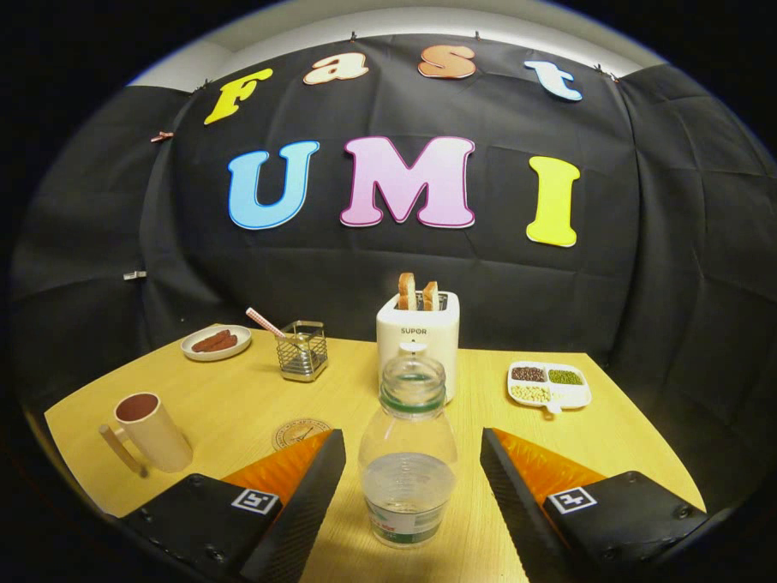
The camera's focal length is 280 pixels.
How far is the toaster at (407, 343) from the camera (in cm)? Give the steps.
True size ≈ 12.0 cm
Endpoints: (377, 342), (458, 346)
Size in the image = sqrt((458 - 377)^2 + (346 - 342)^2) = 81 px
Distance from the camera = focal length * true size / size in the image = 280 * 12.0 / 81 = 41.5 cm
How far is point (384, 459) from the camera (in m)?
0.133
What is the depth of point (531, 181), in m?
0.654
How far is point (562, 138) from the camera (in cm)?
60.3
